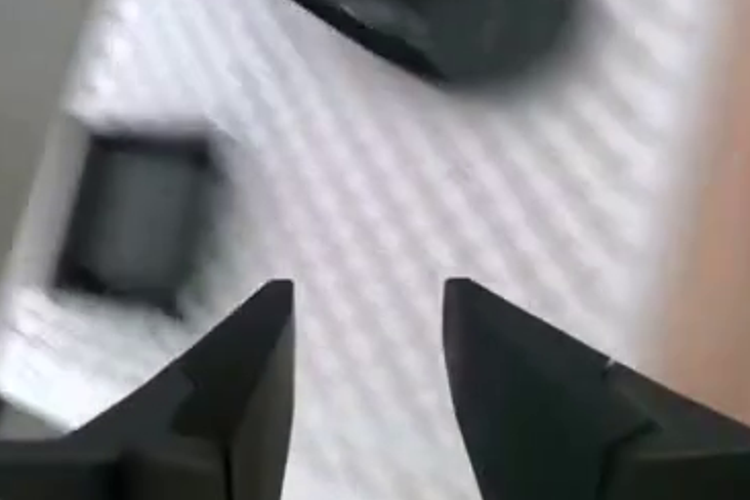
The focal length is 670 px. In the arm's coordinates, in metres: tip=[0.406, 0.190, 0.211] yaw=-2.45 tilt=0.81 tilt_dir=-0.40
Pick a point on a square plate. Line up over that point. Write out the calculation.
Square plate: at (128, 214)
Where the gripper would land: (473, 360)
Offset right in the image ≈ -0.101 m
Offset up in the image ≈ 0.049 m
Image right, in the arm's axes = (cos(yaw), sin(yaw)) = (cos(-2.45), sin(-2.45)) = (-0.770, -0.638)
Image up, in the arm's axes = (-sin(yaw), cos(yaw)) = (0.638, -0.770)
Move = offset right × image right + offset up × image up = -0.101 × (-0.770, -0.638) + 0.049 × (0.638, -0.770) = (0.109, 0.027) m
New position = tip + move = (0.406, 0.190) + (0.109, 0.027) = (0.515, 0.217) m
Distance to move = √(0.109² + 0.027²) = 0.112 m
Lined up already (within 0.02 m)? 0.112 ≥ 0.02, so no
